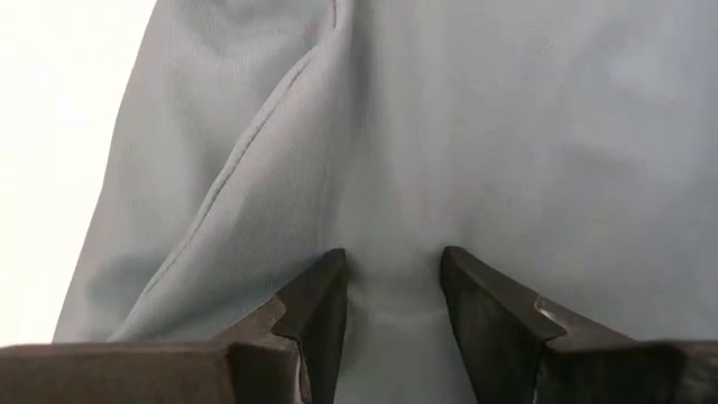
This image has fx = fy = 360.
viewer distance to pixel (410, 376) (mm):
110
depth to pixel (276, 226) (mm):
108
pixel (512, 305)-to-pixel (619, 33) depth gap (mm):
33
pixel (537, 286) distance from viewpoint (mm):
105
